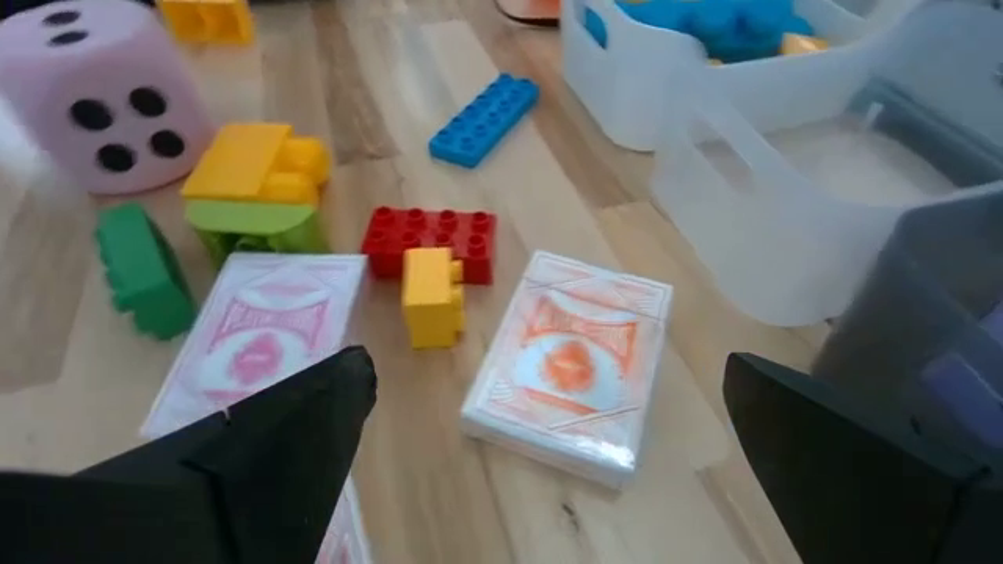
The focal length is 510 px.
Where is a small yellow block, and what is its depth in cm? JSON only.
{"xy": [431, 295], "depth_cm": 21.0}
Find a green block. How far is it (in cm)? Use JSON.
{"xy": [141, 268], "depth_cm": 21.8}
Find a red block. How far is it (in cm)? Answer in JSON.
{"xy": [428, 238], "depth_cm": 24.8}
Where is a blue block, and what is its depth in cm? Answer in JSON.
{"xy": [481, 119], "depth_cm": 33.3}
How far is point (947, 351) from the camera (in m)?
0.159
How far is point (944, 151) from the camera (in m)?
0.307
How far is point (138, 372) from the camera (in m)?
0.221
